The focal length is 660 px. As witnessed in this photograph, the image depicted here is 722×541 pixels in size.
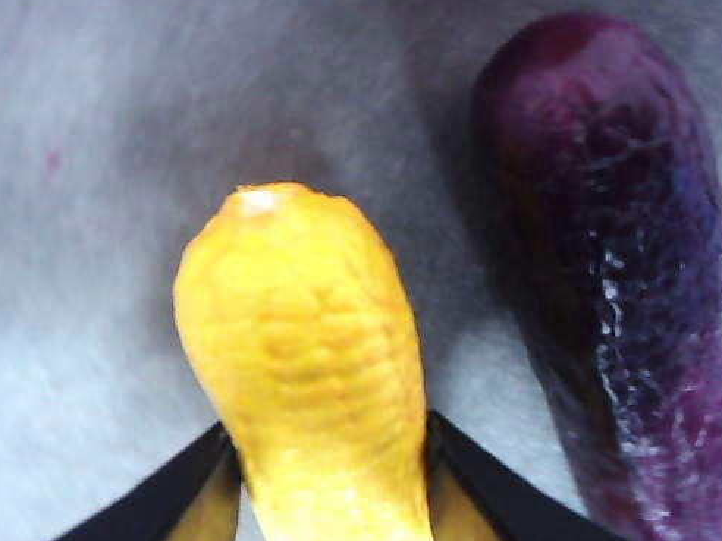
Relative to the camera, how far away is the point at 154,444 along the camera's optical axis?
11.5 centimetres

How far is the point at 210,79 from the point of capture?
130 mm

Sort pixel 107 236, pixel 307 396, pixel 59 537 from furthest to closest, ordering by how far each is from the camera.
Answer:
pixel 107 236 > pixel 307 396 > pixel 59 537

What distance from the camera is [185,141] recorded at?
131mm

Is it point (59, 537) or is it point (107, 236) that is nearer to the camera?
point (59, 537)

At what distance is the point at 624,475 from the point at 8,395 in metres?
0.127

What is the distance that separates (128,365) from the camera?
0.450 feet

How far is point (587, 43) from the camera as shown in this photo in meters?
0.113

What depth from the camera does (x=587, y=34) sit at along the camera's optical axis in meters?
0.114

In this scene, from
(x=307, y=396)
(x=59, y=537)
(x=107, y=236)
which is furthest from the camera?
(x=107, y=236)

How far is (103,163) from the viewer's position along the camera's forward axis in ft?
0.420

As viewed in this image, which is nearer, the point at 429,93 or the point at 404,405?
the point at 404,405

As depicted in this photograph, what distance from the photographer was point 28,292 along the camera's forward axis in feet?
0.424

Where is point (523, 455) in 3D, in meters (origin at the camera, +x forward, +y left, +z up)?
(0.115, -0.028, -0.032)

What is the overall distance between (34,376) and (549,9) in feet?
0.427

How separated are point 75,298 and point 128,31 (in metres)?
0.052

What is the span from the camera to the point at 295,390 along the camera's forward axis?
106 mm

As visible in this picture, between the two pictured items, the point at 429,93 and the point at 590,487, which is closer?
the point at 590,487

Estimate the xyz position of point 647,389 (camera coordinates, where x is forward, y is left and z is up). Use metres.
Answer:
(0.129, -0.054, -0.023)

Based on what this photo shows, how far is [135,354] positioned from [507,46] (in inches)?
3.72

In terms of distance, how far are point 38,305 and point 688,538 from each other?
0.118 m

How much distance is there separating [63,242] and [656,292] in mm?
112

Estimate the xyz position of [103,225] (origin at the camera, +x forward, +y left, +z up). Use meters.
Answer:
(0.130, 0.051, 0.009)
